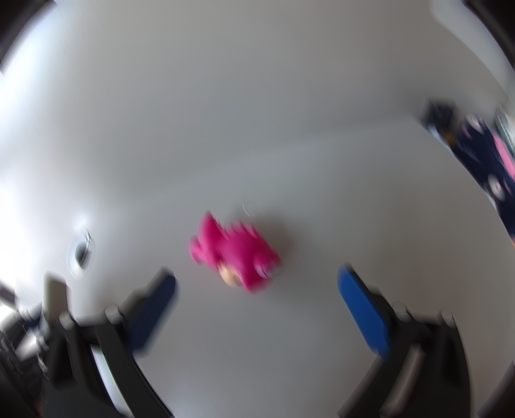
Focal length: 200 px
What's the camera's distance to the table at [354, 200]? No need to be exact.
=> Depth: 173 mm.
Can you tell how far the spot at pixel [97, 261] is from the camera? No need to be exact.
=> About 178 mm from the camera.
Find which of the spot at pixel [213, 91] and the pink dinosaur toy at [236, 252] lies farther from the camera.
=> That would be the spot at pixel [213, 91].
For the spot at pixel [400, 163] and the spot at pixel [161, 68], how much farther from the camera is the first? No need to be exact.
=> The spot at pixel [400, 163] is farther by 72 mm.
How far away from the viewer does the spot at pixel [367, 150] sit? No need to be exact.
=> It's roughly 207 mm from the lens.
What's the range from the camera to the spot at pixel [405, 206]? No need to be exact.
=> I'd say 159 mm.
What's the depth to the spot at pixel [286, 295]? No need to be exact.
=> Looks like 138 mm.
